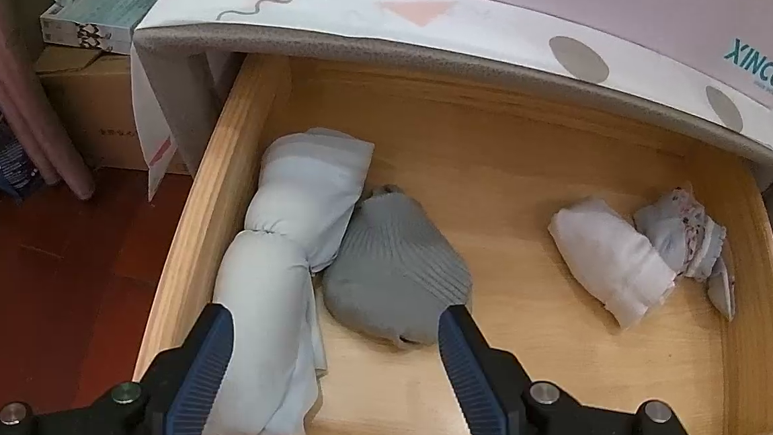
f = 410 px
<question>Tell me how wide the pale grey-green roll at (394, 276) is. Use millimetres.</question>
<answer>Roughly 76 mm.</answer>
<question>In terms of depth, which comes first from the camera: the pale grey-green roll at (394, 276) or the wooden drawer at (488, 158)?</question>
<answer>The pale grey-green roll.</answer>
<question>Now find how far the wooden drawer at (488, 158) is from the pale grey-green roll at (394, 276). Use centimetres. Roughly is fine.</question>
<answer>Roughly 14 cm.</answer>
